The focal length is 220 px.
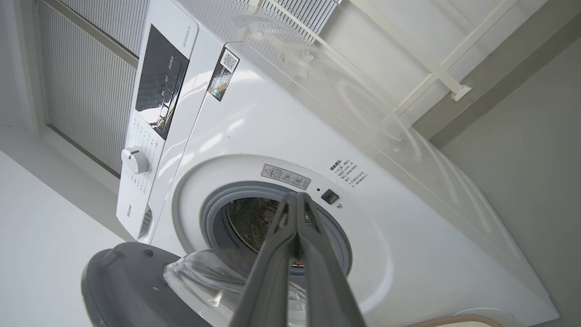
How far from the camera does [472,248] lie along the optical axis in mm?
336

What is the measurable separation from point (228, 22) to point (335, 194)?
1.068ft

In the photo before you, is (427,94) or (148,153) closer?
(148,153)

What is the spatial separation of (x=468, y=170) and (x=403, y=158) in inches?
24.28

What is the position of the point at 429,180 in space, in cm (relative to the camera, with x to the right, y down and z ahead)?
(24.6, -0.2, 39.1)

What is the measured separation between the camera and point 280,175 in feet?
1.280

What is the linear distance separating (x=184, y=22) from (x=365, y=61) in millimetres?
1050

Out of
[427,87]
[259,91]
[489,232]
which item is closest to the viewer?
[259,91]

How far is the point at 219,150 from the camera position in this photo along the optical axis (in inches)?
14.65

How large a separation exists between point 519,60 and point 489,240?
34.62 inches

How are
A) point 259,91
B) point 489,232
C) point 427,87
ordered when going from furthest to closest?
point 427,87
point 489,232
point 259,91

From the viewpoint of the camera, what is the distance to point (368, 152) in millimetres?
319

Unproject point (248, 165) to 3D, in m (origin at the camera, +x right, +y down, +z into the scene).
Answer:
(-0.073, -0.029, 0.395)

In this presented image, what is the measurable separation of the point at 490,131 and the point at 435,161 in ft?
1.653

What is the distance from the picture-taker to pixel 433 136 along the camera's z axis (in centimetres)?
102.6

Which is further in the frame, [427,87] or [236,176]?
[427,87]

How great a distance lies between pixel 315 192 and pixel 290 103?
157mm

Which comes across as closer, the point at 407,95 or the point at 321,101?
the point at 321,101

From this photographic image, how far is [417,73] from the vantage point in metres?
1.083

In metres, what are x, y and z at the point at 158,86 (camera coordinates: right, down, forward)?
(-0.204, -0.149, 0.341)

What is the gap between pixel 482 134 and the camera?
851 millimetres

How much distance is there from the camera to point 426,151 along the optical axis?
57.1 cm

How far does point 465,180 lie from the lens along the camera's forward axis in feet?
2.092
